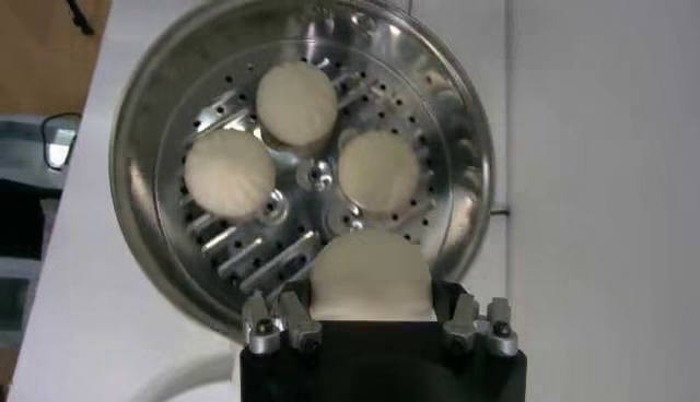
Q: Going by depth from the camera, is the spot at (x=528, y=385) the nearer one relative to the spot at (x=358, y=251)? Return a boolean.
A: false
Q: Going by depth from the camera, is the spot at (x=256, y=92) the nearer one relative to the spot at (x=342, y=316)? Return a boolean.
A: false
Q: Going by depth from the camera, is the spot at (x=57, y=222) the nearer one relative to the spot at (x=409, y=267)? Return a boolean.
A: false
Q: is the camera less than 84 cm away from the spot at (x=229, y=62)
Return a boolean.
A: true
Q: Tell me how far it is between the spot at (x=358, y=251) and the spot at (x=409, y=267). Roughly is fine.
A: 3 cm
Q: how far is the spot at (x=256, y=92) from the spot at (x=57, y=222) in real life
Roughly is fine.
A: 30 cm
